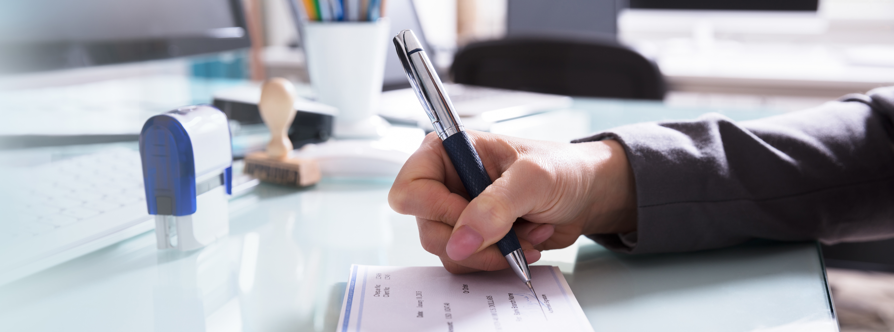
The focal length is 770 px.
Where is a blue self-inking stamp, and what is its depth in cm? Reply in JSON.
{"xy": [188, 174], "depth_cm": 37.3}
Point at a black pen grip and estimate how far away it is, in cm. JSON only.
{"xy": [475, 178], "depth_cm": 34.8}
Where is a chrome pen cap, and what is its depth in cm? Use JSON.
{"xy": [426, 85], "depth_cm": 35.7}
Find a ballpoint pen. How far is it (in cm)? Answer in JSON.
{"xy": [453, 137], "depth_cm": 35.3}
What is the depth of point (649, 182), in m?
0.387
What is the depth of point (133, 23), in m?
0.569
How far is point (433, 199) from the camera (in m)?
0.352
